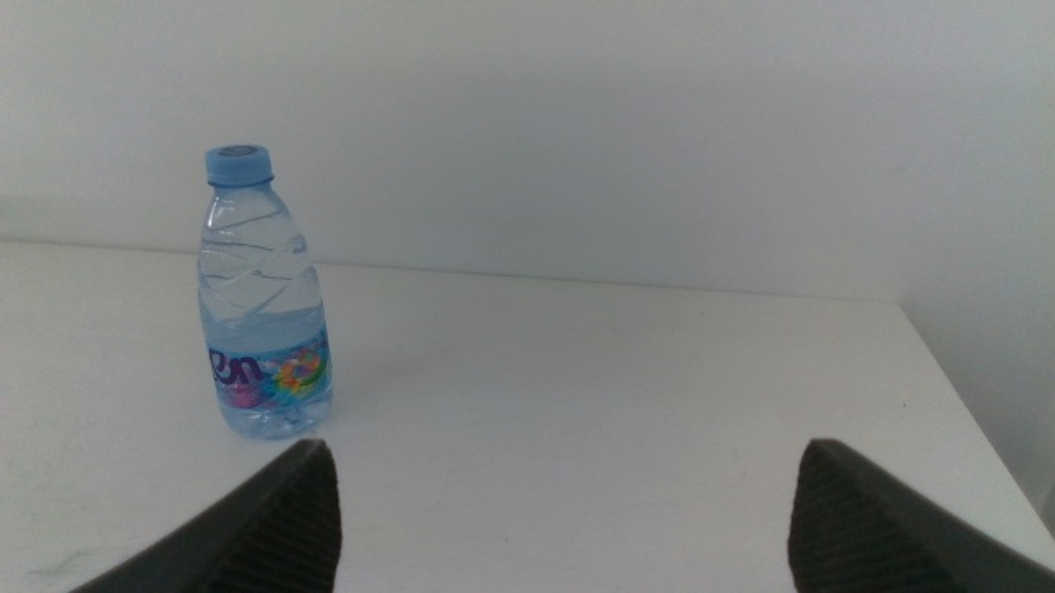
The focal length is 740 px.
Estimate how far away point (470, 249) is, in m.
0.662
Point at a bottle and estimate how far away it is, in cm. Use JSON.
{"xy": [257, 279], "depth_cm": 39.8}
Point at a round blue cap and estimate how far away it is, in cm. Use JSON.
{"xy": [236, 163], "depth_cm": 38.2}
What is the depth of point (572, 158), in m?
0.612
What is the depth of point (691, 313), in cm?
60.5
